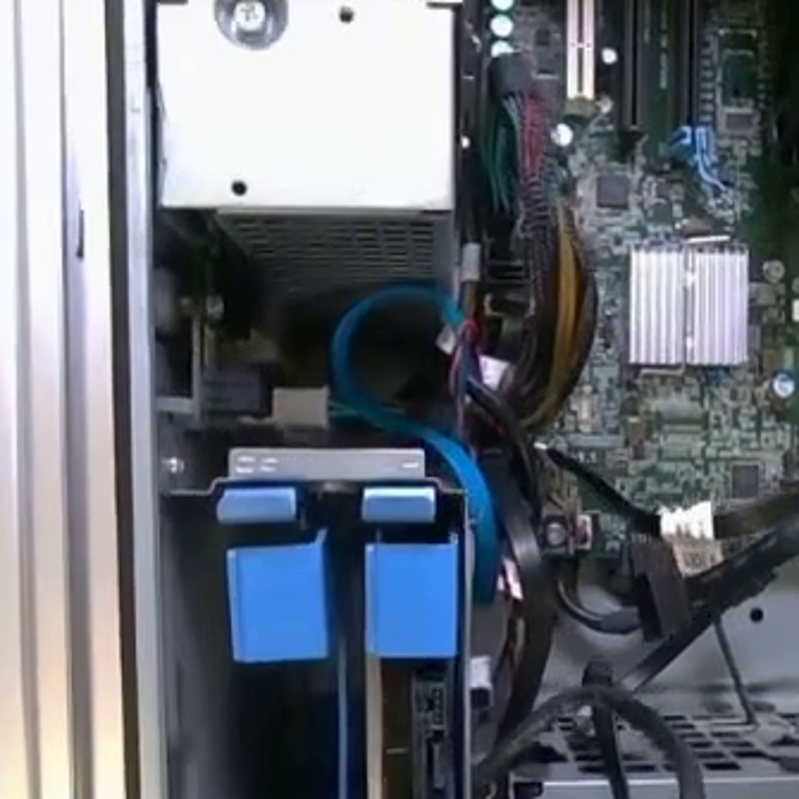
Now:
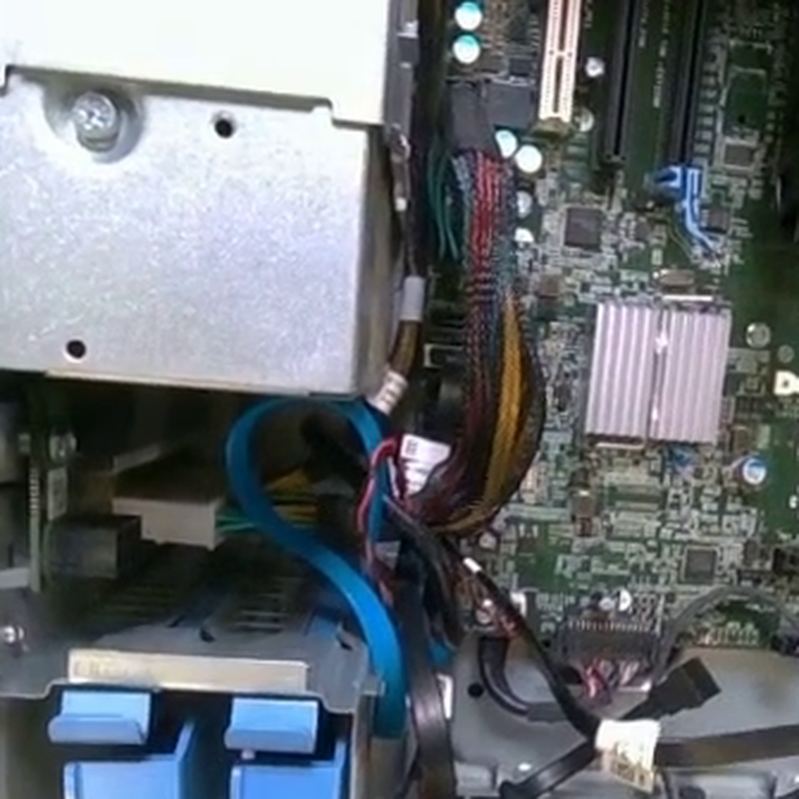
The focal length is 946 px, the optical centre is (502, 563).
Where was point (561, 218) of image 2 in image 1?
[592, 184]
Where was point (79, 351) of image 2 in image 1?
[241, 190]
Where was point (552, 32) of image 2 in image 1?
[571, 28]
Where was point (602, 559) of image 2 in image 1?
[655, 479]
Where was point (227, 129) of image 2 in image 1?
[348, 17]
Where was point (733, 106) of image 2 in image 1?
[728, 81]
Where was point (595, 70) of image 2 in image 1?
[610, 57]
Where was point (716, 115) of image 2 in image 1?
[715, 90]
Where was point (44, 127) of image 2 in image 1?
[214, 26]
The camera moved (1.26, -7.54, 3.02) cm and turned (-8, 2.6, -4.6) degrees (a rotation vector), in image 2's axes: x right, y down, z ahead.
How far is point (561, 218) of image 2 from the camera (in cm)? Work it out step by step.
Match in image 1: (592, 184)
Lens distortion: small
With the camera's turn undone = (592, 184) rotated by (8, -2.6, 4.6) degrees = (591, 30)
Shift in y = 30 - 218 = -188 px
Pixels from centre = 30 - 563 = -533 px
Depth = (focal length * move down - pixels from centre * move ahead) / shift = (946 * (-7.54) - (-533) * 3.02) / (-188) = (-7132.84 - (-1609.66)) / (-188) = -5523.18 / (-188) = 29.4 cm
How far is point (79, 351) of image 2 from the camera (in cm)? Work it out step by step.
Match in image 1: (241, 190)
Lens distortion: small
With the camera's turn undone = (241, 190) rotated by (8, -2.6, 4.6) degrees = (213, -3)
Shift in y = -3 - 351 = -354 px
Pixels from centre = -3 - 563 = -566 px
Depth = (focal length * move down - pixels from centre * move ahead) / shift = (946 * (-7.54) - (-566) * 3.02) / (-354) = (-7132.84 - (-1709.32)) / (-354) = -5423.52 / (-354) = 15.3 cm
